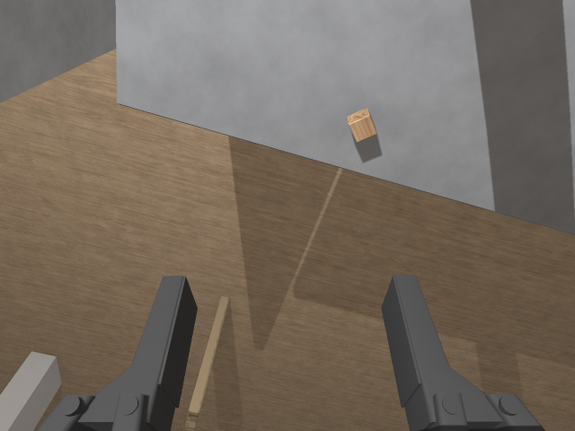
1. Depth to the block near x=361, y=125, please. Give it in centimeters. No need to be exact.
About 37 cm from the camera.
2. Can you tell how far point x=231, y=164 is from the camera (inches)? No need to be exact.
Close to 57 in.
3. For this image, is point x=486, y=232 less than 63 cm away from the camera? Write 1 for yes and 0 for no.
0
